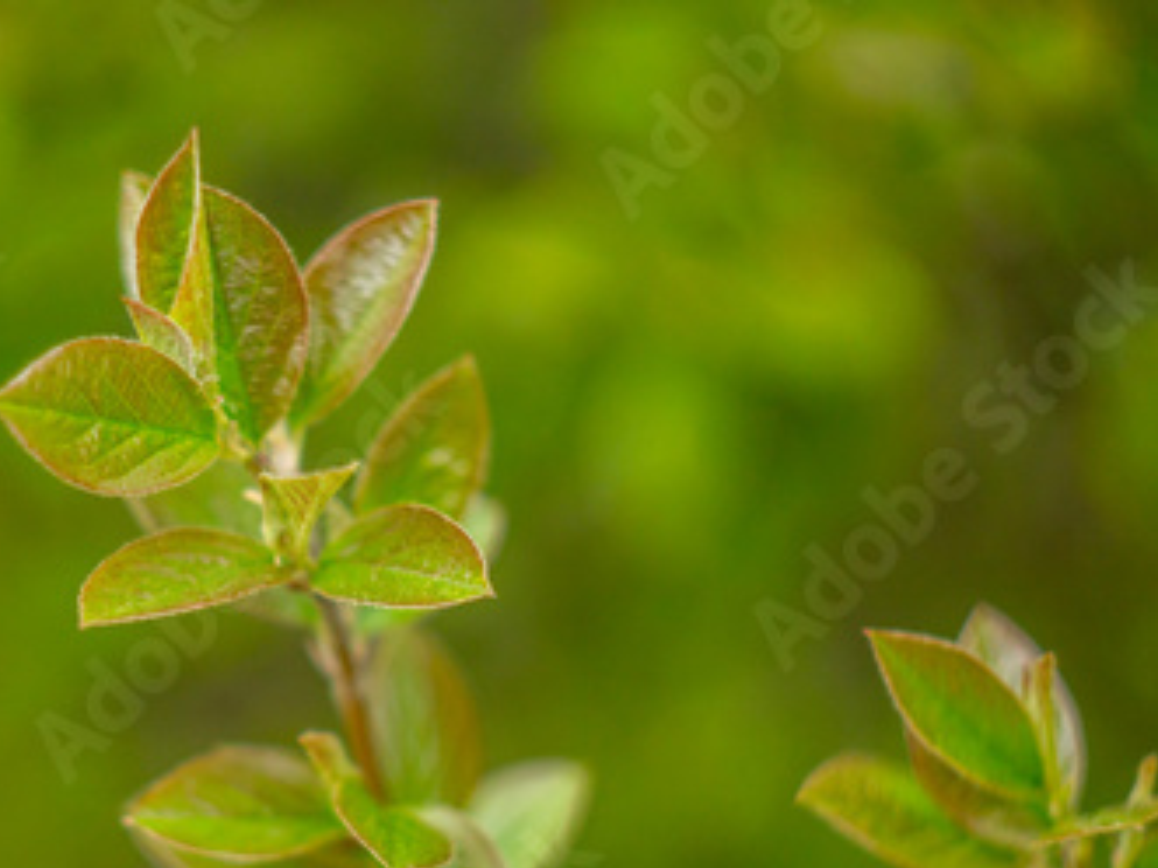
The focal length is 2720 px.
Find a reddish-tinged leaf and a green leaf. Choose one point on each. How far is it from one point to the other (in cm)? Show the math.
Reddish-tinged leaf: pixel (110, 418), depth: about 29.5 cm
Green leaf: pixel (246, 313), depth: about 30.5 cm
Difference in the image plane: about 1.9 cm
Depth difference = 30.5 - 29.5 = 1.0 cm
Distance = sqrt(difference in the image plane^2 + depth difference^2) = sqrt(1.9^2 + 1.0^2) = 2.1 cm
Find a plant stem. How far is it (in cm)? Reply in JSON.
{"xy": [365, 757], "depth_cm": 32.9}
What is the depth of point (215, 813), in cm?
31.9
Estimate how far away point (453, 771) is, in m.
0.345
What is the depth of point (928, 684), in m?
0.304
